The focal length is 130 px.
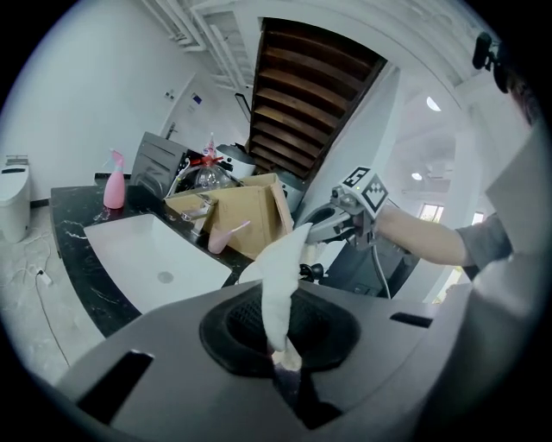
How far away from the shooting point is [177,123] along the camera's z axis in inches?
69.47

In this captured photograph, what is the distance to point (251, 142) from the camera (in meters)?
2.220

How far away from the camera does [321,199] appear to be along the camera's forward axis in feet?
4.309

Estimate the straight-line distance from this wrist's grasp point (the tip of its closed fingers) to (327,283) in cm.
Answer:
94.6

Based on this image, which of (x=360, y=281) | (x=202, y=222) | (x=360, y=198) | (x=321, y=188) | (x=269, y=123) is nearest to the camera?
(x=360, y=198)

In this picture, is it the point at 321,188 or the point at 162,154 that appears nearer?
the point at 162,154

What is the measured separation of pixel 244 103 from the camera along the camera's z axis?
227.8 centimetres

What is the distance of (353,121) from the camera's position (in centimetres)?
139.9

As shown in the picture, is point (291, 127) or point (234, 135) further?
point (234, 135)

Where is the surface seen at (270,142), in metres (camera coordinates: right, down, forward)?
(-0.060, -1.303, 2.130)

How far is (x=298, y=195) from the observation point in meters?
1.513

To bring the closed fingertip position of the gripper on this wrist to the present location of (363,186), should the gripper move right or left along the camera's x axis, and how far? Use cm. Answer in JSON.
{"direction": "right", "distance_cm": 14.0}

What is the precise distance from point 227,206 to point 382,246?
38.99 inches

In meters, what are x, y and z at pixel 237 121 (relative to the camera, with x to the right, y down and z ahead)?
(-0.967, -2.543, 2.963)

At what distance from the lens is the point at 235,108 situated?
277.5 centimetres

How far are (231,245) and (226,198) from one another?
210mm

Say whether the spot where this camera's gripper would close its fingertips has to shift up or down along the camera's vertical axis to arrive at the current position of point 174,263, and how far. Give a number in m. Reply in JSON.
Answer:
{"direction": "down", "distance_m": 0.141}

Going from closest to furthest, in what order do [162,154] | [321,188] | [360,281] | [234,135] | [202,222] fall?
1. [202,222]
2. [162,154]
3. [360,281]
4. [321,188]
5. [234,135]

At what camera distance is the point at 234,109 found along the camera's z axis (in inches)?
109.55

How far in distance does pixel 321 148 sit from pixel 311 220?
1961mm

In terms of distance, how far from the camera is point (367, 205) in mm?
192

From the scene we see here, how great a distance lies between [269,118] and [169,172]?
1.688 meters

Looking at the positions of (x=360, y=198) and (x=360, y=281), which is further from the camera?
(x=360, y=281)

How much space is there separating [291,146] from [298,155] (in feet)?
0.691

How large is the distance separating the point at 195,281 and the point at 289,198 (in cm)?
124.8

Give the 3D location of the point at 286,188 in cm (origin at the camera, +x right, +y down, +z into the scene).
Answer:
(14.7, -31.2, 144.6)

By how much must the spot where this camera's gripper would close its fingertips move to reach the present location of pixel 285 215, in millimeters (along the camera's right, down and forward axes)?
(35, -56, 387)
